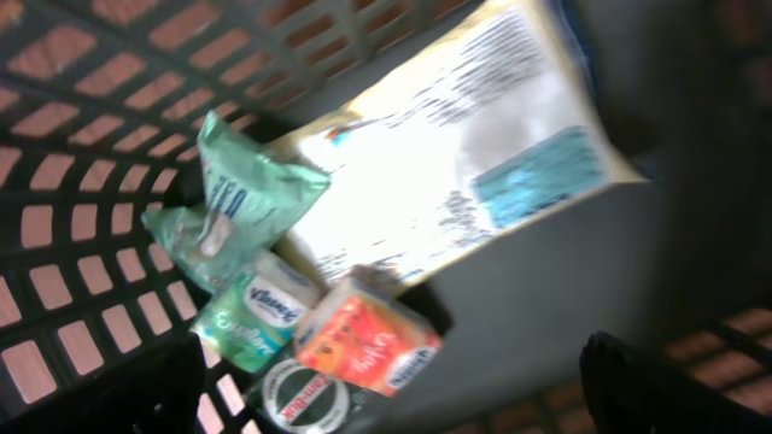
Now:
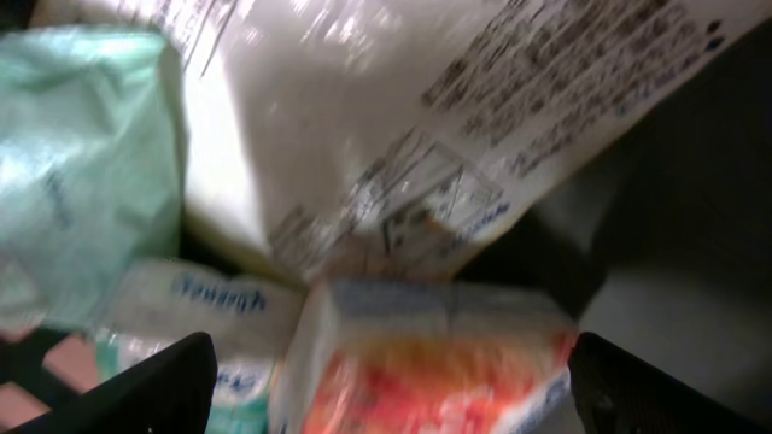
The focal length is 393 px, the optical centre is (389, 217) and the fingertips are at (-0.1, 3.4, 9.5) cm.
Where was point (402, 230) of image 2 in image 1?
[379, 268]
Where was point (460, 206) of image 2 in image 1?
[403, 265]
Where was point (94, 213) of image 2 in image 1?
[264, 225]
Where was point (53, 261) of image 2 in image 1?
[238, 236]
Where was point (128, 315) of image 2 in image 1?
[261, 268]
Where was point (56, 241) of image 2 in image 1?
[246, 229]
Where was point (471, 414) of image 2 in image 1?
[386, 347]
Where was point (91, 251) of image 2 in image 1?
[251, 238]
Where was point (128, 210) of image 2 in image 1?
[272, 228]
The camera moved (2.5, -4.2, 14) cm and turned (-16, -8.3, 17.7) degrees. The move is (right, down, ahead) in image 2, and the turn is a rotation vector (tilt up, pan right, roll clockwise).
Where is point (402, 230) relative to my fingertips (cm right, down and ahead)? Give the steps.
Match in image 1: (379, 268)
Lens distortion: small
Without the rotation = (379, 268) rotated by (16, 8.3, -17.7) degrees = (435, 151)
Parallax in y = 151 - 230 = -79 px
Pixels from centre = 151 - 217 = -66 px
Depth = (focal length * move down - pixels from centre * move ahead) / parallax = (393 * (-4.2) - (-66) * 14) / (-79) = (-1650.6 - (-924)) / (-79) = -726.6 / (-79) = 9.2 cm
Right of the camera = (x - centre x) * depth / focal length = (402 - 389) * 9.2 / 393 = 0.3 cm
Down from the camera = (y - centre y) * depth / focal length = (230 - 217) * 9.2 / 393 = 0.3 cm
From the fingertips = (right, down, depth) - fingertips = (0.3, 0.3, 9.2) - (-0.1, 3.4, 9.5) = (0.4, -3.1, -0.3) cm
Would closing now pinch that exact spot? no
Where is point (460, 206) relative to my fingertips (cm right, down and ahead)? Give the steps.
Match in image 1: (403, 265)
Lens distortion: small
Without the rotation = (403, 265) rotated by (16, 8.3, -17.7) degrees = (458, 140)
Parallax in y = 140 - 206 = -66 px
Pixels from centre = 140 - 217 = -77 px
Depth = (focal length * move down - pixels from centre * move ahead) / parallax = (393 * (-4.2) - (-77) * 14) / (-66) = (-1650.6 - (-1078)) / (-66) = -572.6 / (-66) = 8.7 cm
Right of the camera = (x - centre x) * depth / focal length = (460 - 389) * 8.7 / 393 = 1.6 cm
Down from the camera = (y - centre y) * depth / focal length = (206 - 217) * 8.7 / 393 = -0.2 cm
From the fingertips = (right, down, depth) - fingertips = (1.6, -0.2, 8.7) - (-0.1, 3.4, 9.5) = (1.7, -3.6, -0.8) cm
Would closing now pinch that exact spot? no
